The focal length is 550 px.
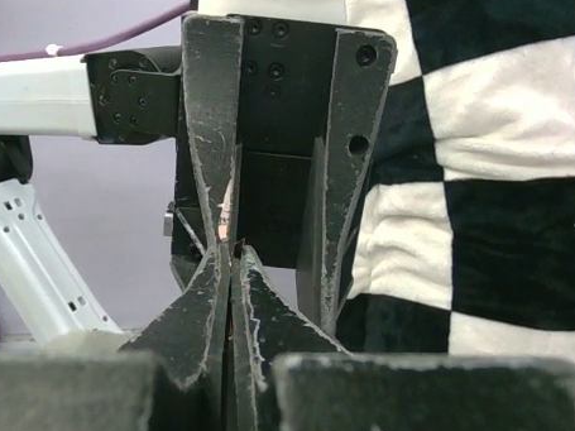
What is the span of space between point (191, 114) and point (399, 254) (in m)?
0.458

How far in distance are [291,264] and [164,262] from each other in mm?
579

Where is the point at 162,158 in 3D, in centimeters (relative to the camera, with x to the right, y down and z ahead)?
(-17.2, -7.8, 73.2)

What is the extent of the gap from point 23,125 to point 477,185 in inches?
16.49

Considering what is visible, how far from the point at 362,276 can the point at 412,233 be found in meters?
0.084

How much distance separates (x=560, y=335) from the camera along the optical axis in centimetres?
55.8

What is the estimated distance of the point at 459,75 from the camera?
1.737 feet

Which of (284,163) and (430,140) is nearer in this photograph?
(284,163)

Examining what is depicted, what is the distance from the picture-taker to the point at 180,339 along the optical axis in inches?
3.29

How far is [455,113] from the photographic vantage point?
1.764ft

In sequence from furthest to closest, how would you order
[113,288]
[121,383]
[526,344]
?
[113,288]
[526,344]
[121,383]

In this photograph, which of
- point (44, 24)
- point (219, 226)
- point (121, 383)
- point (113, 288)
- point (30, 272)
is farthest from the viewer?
point (113, 288)

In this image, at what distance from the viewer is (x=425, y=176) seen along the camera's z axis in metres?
0.577

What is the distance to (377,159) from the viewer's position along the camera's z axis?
0.604 m

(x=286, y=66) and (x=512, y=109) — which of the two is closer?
(x=286, y=66)

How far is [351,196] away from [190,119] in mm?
62

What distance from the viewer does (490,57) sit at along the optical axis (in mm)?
523

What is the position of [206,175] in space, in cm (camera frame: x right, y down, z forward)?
(-2.8, -1.4, 18.4)

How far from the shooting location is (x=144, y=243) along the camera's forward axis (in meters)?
0.770

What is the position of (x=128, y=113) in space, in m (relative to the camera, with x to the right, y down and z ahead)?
(-0.096, -0.061, 0.318)

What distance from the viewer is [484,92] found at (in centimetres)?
52.7

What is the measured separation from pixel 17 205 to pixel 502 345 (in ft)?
1.585
